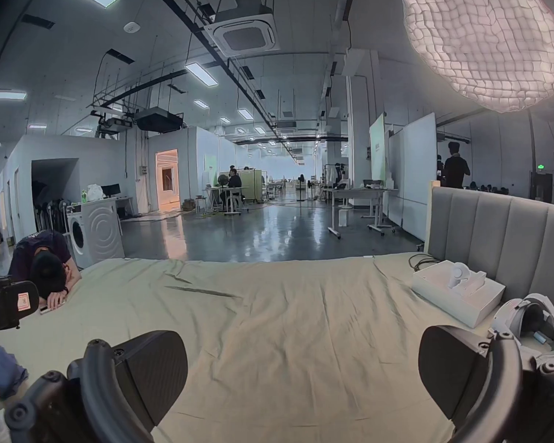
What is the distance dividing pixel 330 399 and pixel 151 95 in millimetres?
8601

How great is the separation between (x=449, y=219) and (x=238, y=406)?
3.319 feet

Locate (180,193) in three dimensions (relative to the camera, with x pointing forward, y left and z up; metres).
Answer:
(7.188, 3.543, 1.030)

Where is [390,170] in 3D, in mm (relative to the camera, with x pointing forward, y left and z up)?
(3670, -2225, 1032)

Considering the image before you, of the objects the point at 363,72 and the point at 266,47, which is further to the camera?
the point at 363,72

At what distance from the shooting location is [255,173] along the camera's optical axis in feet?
22.79

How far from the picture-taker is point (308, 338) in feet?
1.50

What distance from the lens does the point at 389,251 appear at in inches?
93.00

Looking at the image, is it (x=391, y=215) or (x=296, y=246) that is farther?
(x=391, y=215)

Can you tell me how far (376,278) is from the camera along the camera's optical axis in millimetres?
731

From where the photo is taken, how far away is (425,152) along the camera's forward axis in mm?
2265

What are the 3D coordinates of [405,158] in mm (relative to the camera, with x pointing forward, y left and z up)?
(2984, -2118, 1088)

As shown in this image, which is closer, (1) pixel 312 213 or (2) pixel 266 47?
(2) pixel 266 47

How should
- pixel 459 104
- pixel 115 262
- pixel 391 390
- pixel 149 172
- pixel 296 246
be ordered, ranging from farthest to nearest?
pixel 149 172 > pixel 459 104 > pixel 296 246 > pixel 115 262 > pixel 391 390

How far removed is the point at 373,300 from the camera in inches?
23.02

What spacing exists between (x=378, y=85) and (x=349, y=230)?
193.54 inches

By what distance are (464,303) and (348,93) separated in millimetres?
6683

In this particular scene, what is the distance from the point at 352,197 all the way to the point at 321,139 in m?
4.67

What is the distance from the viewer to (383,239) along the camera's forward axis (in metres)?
2.91

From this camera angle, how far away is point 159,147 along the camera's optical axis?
694.6 centimetres

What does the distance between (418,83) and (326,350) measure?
7912mm

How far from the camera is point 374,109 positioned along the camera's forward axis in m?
5.20

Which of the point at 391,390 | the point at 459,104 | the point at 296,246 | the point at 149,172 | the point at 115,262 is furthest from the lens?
the point at 149,172
